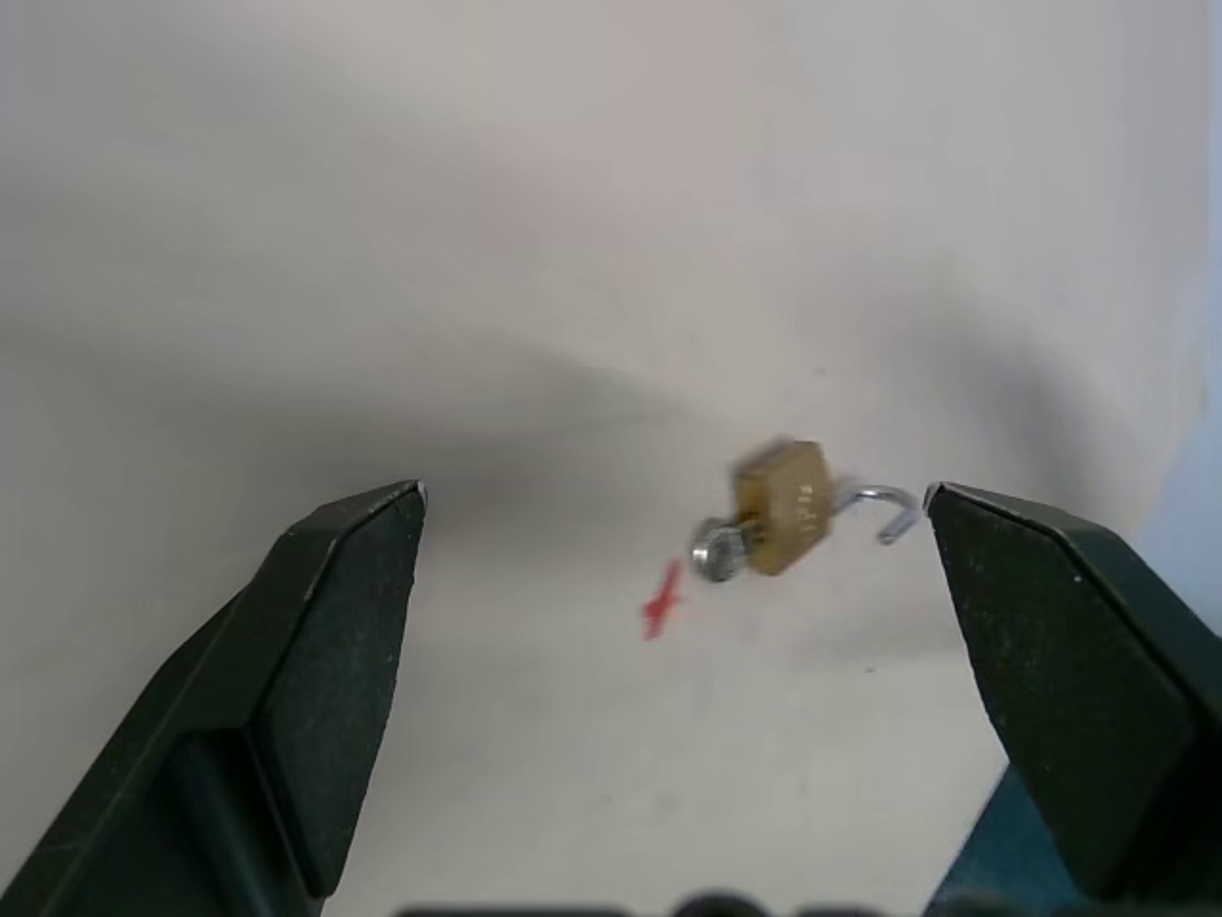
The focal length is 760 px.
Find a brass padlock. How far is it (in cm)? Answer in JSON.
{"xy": [787, 495], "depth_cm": 16.3}
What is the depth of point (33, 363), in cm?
7.3
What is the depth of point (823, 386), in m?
0.177
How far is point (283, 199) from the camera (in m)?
0.088
